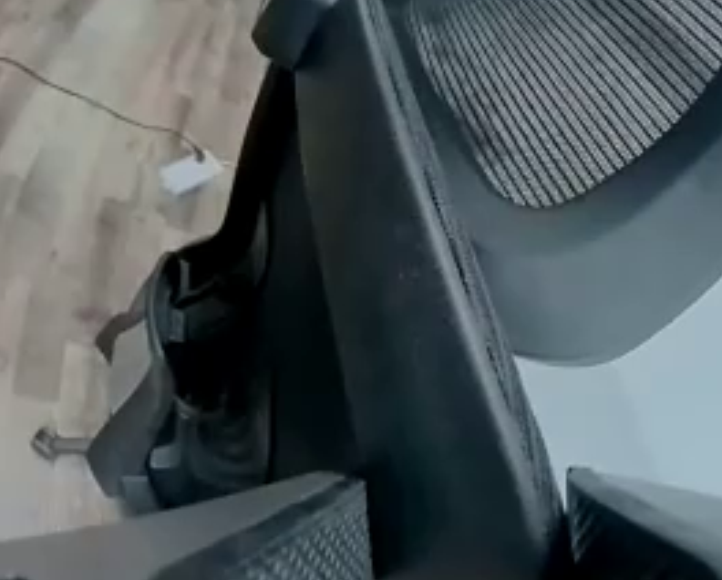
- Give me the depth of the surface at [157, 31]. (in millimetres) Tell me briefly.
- From the lens, the surface at [157, 31] is about 1475mm away.
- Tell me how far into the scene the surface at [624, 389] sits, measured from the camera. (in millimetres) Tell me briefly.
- The surface at [624, 389] has a depth from the camera of 961mm.
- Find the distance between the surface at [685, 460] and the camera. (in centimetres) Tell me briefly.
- The estimated depth of the surface at [685, 460] from the camera is 79.7cm.
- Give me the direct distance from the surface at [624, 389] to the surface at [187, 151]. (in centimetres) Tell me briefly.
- The distance from the surface at [624, 389] to the surface at [187, 151] is 154.4cm.
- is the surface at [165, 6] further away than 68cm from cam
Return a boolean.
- true
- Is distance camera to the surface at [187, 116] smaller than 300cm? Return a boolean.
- true
